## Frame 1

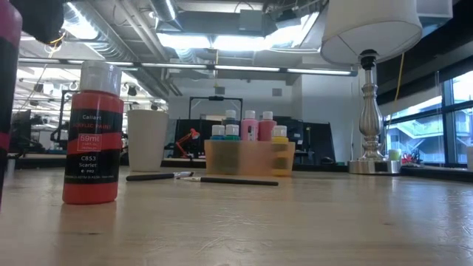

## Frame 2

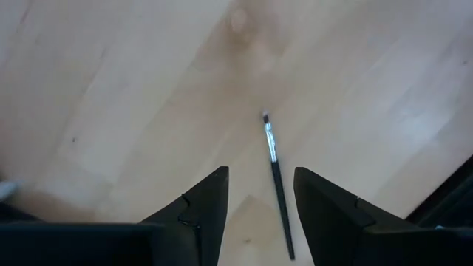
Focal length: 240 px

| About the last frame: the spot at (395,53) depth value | 169 mm |
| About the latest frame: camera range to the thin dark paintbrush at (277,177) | 192 mm |
